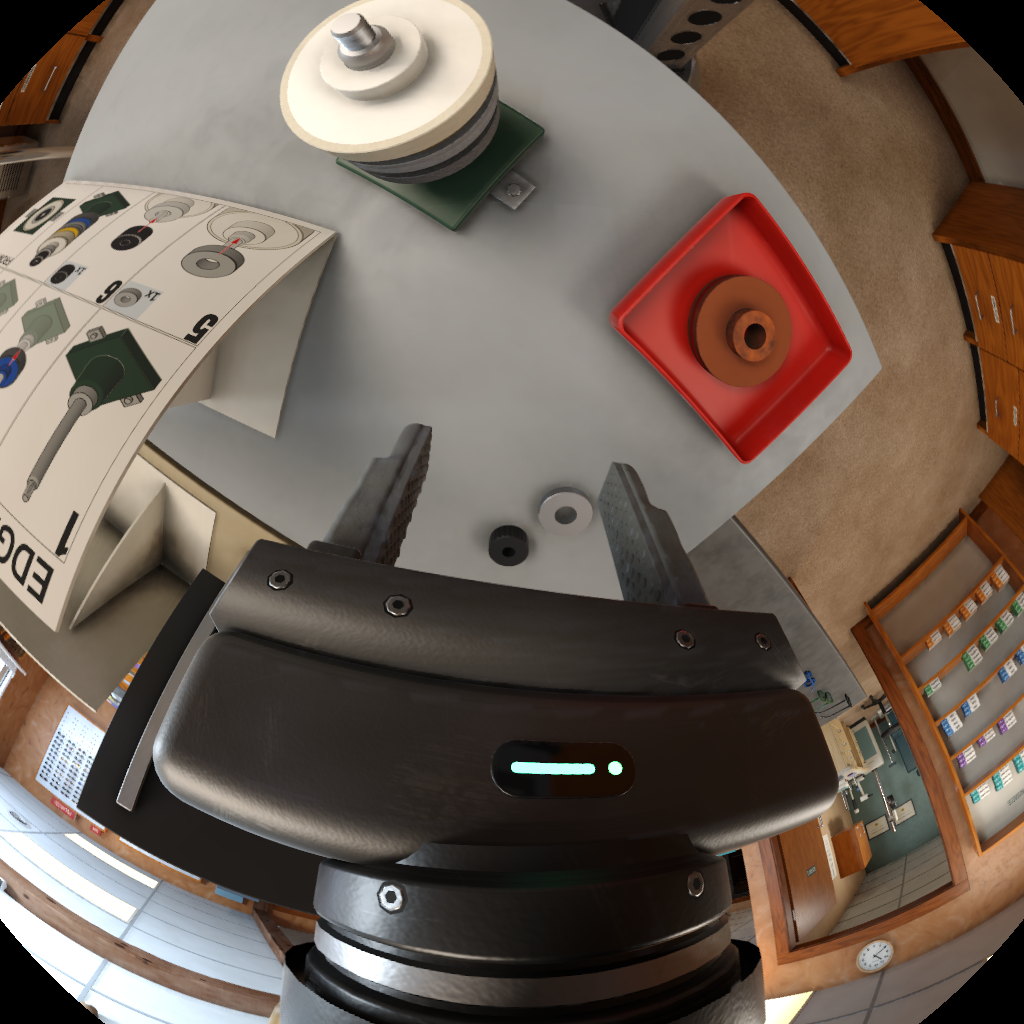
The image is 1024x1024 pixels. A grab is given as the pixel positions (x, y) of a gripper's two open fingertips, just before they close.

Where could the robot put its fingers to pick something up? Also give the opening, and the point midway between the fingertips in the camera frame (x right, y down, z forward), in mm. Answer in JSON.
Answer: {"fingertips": [[478, 540], [538, 542]], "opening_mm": 58, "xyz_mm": [-3, 29, 382]}

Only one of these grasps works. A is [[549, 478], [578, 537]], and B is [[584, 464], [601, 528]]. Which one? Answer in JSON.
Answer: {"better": "A", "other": "slips"}

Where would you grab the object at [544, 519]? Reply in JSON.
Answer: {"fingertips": [[527, 516], [602, 502]]}

